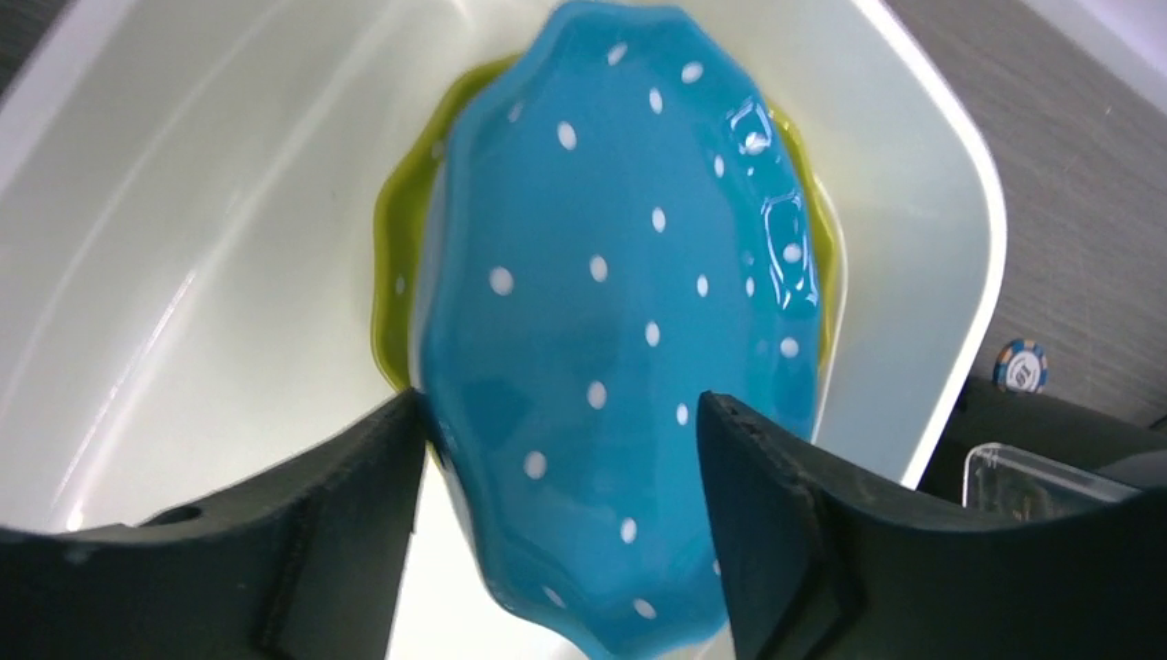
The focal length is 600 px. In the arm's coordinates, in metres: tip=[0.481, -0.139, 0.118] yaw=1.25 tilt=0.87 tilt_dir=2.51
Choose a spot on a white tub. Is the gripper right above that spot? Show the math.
White tub: at (212, 120)
Going straight down, the gripper lands at: (561, 400)
Offset right in the picture: about -0.090 m
Offset up in the picture: about 0.081 m
Picture right, in the arm's axes = (cos(yaw), sin(yaw)) = (cos(1.25), sin(1.25)) = (0.315, 0.949)
Picture up, in the arm's axes = (-sin(yaw), cos(yaw)) = (-0.949, 0.315)
Move = offset right * picture right + offset up * picture up = -0.090 * (0.315, 0.949) + 0.081 * (-0.949, 0.315) = (-0.105, -0.060) m
New position = tip + move = (0.481, -0.139) + (-0.105, -0.060) = (0.376, -0.199) m
Distance to move = sqrt((-0.105)^2 + (-0.060)^2) = 0.121 m
Lined up (within 0.02 m)? 0.121 >= 0.02, so no
